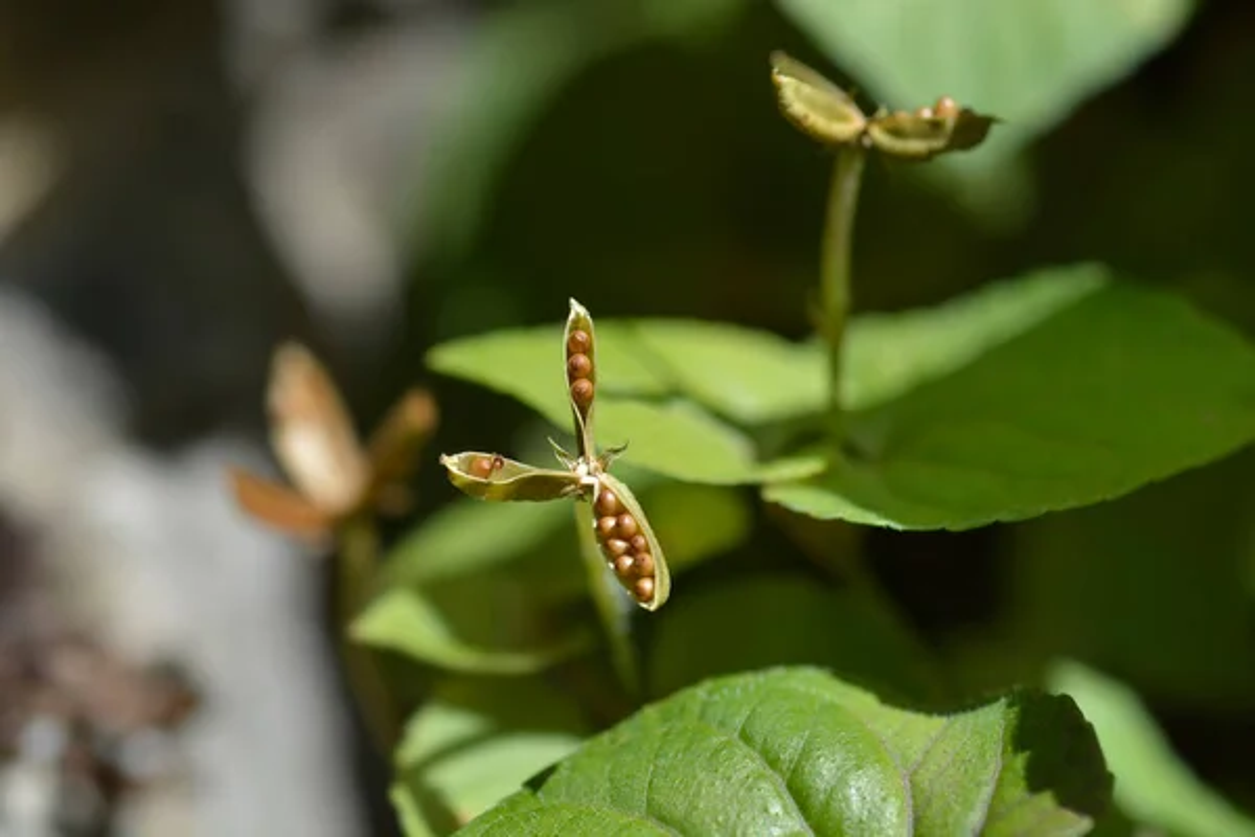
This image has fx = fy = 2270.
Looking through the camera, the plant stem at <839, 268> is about 139mm away.
